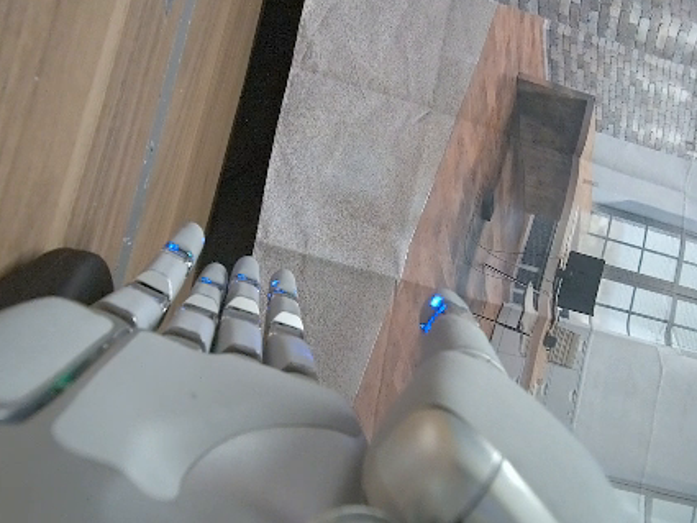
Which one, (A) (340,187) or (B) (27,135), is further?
(A) (340,187)

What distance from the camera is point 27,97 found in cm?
12.0

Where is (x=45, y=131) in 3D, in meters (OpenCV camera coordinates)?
(-0.121, -0.048, 0.133)

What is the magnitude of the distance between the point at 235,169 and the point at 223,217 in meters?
0.061

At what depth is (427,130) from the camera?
1.663 feet

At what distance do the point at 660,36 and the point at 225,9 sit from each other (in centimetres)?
63.0

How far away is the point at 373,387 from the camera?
1.553 feet

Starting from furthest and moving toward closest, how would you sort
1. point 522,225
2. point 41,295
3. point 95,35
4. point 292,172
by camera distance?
1. point 522,225
2. point 292,172
3. point 95,35
4. point 41,295

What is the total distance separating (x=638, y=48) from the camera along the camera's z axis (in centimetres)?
58.4

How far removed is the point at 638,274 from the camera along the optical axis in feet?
1.858

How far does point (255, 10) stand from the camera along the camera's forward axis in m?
0.452

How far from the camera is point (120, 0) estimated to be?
0.539 ft

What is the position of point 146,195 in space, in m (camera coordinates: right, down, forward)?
(-0.145, -0.043, 0.245)

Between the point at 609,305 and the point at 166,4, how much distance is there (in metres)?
0.619

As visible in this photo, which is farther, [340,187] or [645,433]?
[645,433]

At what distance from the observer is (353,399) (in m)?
0.467

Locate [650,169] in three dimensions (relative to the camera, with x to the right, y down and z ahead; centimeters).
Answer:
(43.0, -12.2, 57.8)

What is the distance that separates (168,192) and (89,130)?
0.130 m

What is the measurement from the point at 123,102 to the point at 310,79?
328 mm

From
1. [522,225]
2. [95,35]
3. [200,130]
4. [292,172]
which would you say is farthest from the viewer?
[522,225]

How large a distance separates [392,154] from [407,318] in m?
0.202

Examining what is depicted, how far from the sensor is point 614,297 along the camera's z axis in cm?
55.7

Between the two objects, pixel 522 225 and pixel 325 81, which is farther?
pixel 522 225
